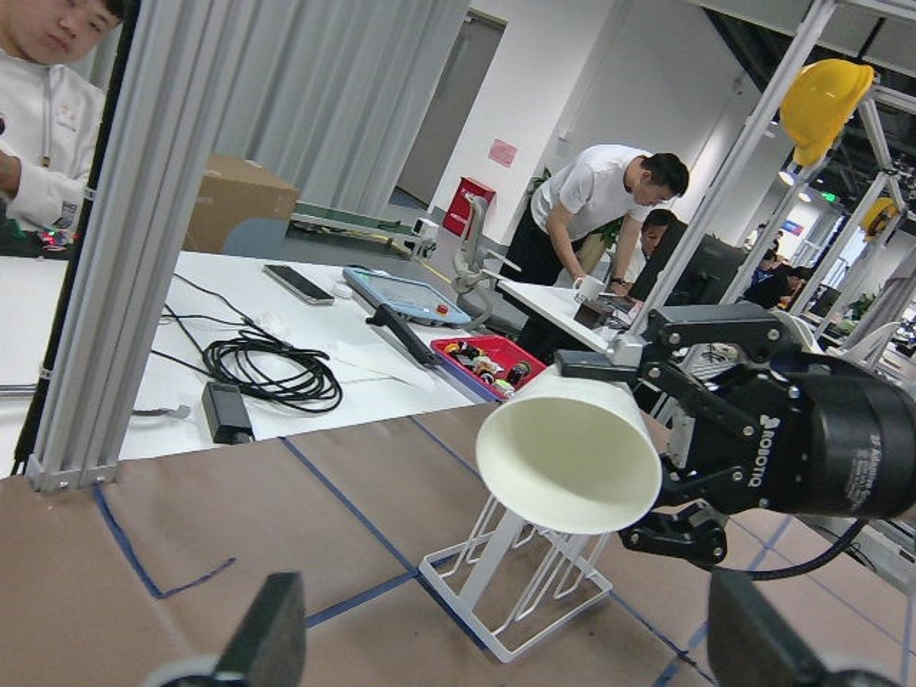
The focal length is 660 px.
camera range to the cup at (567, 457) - 13.2in
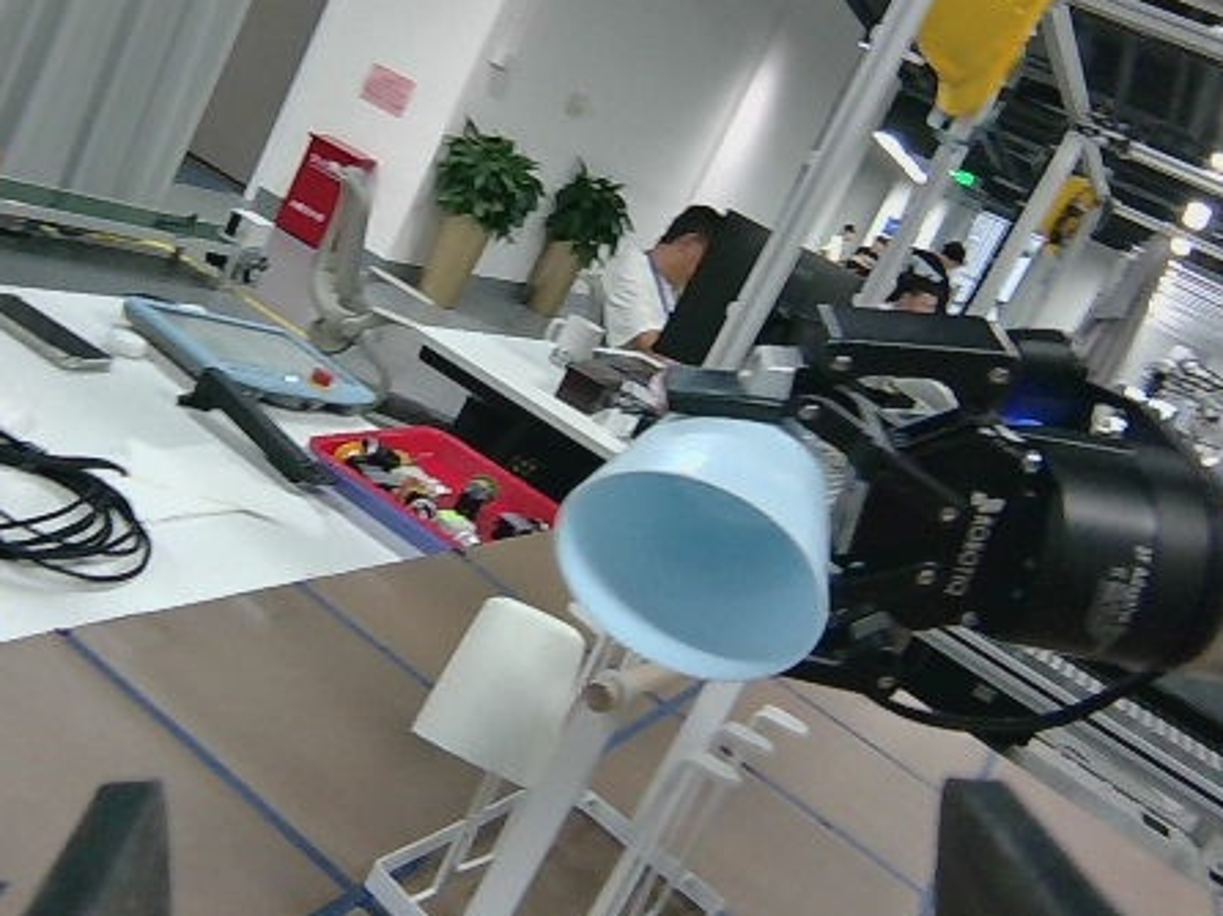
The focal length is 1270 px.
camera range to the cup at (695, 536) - 16.9in
